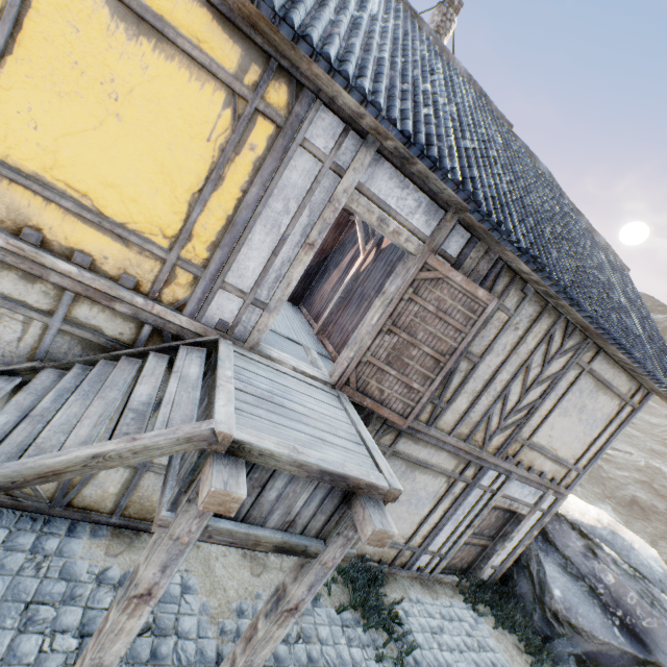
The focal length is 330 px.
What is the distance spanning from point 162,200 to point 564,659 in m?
11.0

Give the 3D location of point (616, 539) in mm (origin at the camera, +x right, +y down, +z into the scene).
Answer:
(7331, 5333, 8641)

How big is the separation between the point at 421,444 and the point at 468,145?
4.54 m

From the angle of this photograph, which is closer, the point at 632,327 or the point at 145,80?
the point at 145,80

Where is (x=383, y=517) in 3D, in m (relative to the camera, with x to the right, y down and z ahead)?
(0.42, 1.57, 2.84)

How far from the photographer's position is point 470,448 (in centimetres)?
597

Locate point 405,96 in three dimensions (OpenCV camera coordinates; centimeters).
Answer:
(79, -258, 363)

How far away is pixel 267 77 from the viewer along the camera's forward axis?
3.22 m

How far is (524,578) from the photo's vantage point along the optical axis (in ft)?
26.9

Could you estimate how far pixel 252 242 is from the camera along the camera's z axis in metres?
3.75

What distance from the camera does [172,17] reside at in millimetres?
2912

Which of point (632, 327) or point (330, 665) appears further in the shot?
point (632, 327)

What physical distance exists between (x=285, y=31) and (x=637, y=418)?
7045 cm

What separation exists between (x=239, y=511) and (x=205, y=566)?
287 cm

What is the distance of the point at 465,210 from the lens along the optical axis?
3918mm

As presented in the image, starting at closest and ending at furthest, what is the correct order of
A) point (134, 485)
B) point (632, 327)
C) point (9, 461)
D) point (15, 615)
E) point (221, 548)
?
1. point (9, 461)
2. point (15, 615)
3. point (134, 485)
4. point (221, 548)
5. point (632, 327)

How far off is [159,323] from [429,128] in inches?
145

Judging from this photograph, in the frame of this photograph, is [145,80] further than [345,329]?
No

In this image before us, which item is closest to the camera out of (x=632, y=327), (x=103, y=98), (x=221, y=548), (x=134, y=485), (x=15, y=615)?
(x=103, y=98)

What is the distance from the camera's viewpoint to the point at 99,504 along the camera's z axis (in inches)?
170

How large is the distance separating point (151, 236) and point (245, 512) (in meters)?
2.83

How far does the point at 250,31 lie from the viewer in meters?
3.06

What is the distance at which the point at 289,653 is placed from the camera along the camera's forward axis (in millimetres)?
4305
